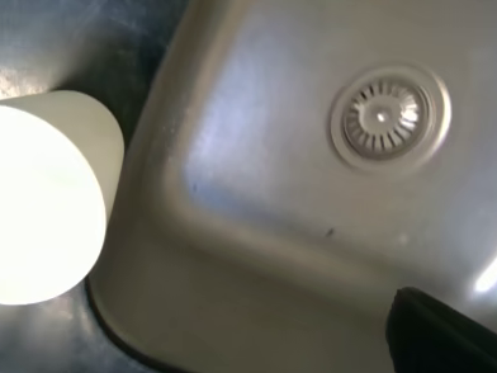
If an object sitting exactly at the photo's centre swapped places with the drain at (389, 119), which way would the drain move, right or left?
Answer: left
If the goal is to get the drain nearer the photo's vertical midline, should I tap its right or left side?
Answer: right
